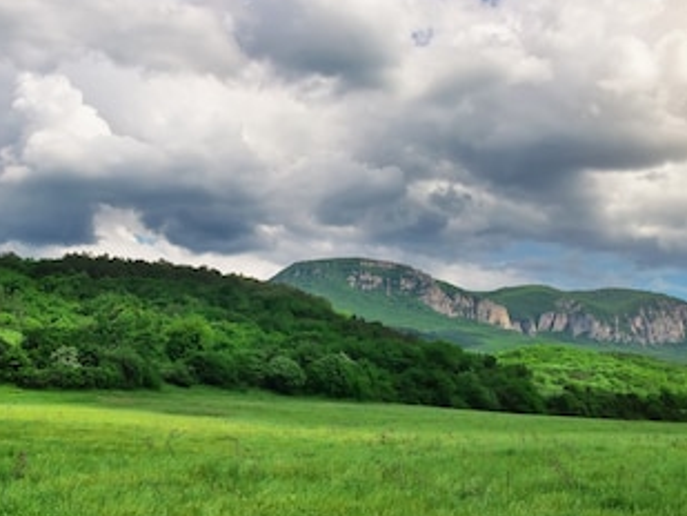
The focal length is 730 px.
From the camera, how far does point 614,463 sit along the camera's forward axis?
22.6 meters

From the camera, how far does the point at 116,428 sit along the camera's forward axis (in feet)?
112

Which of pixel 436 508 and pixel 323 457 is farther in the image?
pixel 323 457

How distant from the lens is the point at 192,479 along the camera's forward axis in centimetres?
1537

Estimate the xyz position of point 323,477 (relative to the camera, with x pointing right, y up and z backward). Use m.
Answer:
(-0.53, -4.92, -16.83)

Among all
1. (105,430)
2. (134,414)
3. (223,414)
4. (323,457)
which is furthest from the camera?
(223,414)

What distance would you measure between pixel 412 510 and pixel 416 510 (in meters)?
0.07

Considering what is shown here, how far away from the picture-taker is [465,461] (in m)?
21.9

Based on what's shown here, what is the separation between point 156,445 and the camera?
2435 centimetres

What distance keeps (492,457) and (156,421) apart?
94.1ft

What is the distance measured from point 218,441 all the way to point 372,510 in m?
18.2

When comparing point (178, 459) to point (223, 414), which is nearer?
point (178, 459)

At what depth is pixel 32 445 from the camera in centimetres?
2199

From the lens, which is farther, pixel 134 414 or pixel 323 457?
pixel 134 414

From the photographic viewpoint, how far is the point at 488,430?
170 feet

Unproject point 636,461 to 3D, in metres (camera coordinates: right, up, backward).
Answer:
(8.82, -6.19, -24.05)

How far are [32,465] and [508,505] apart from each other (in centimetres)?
1041

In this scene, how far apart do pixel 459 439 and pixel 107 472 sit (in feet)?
73.5

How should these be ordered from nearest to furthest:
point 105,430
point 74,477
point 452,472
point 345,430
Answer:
1. point 74,477
2. point 452,472
3. point 105,430
4. point 345,430

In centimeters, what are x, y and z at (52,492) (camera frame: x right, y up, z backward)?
(-502, -403, -1228)

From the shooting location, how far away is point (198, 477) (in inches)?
629

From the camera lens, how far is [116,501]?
11706 mm

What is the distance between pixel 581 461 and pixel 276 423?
1418 inches
